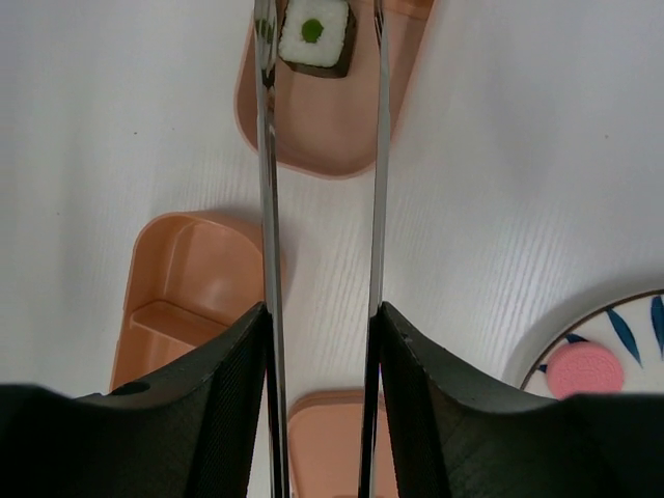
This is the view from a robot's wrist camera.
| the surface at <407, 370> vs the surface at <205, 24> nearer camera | The surface at <407, 370> |
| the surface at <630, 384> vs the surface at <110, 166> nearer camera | The surface at <630, 384> |
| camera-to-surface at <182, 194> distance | 30.8cm |
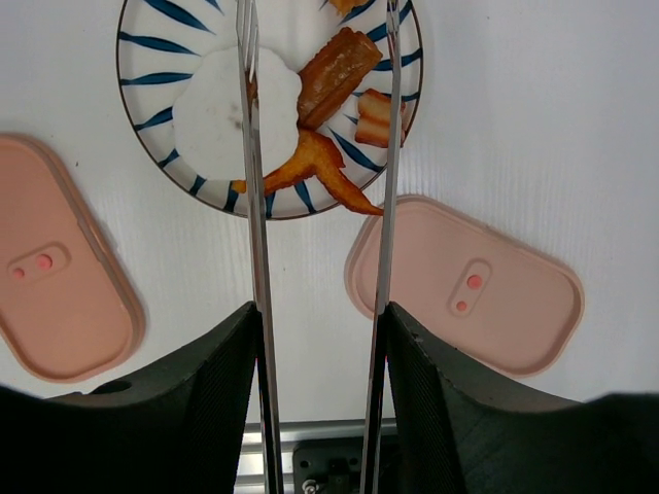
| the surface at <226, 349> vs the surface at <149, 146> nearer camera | The surface at <226, 349> |
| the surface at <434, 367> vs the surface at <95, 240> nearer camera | The surface at <434, 367> |
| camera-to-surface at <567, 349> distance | 33.0cm |
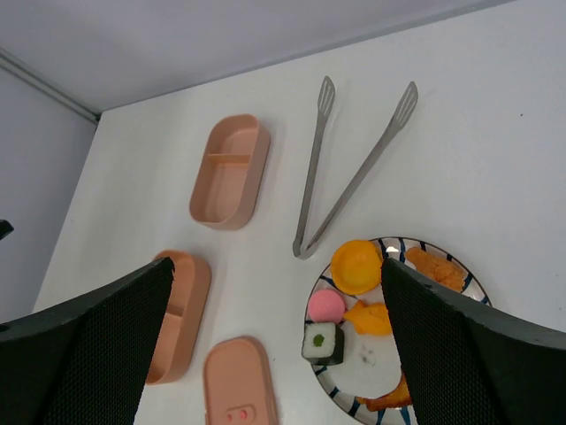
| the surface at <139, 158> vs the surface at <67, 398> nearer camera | The surface at <67, 398> |
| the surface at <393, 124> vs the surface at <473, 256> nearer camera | The surface at <473, 256> |
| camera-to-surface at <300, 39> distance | 59.2cm |
